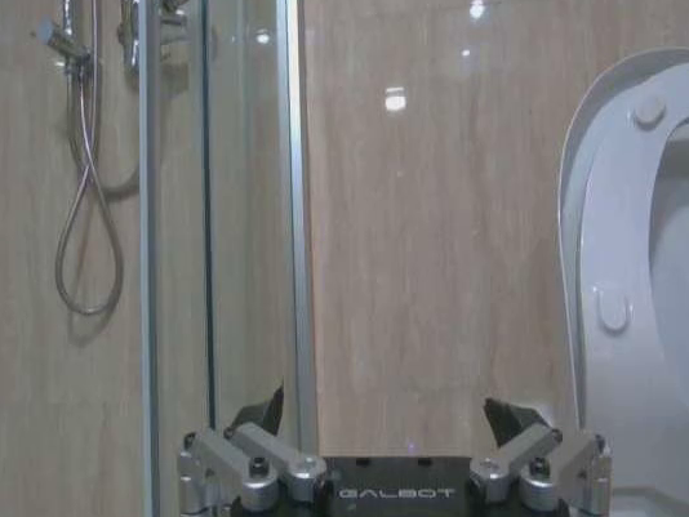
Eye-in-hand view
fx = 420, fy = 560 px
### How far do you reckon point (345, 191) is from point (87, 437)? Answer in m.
~0.637 metres

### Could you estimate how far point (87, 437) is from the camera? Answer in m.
~0.862 metres

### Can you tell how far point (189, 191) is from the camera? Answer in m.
~0.453 metres

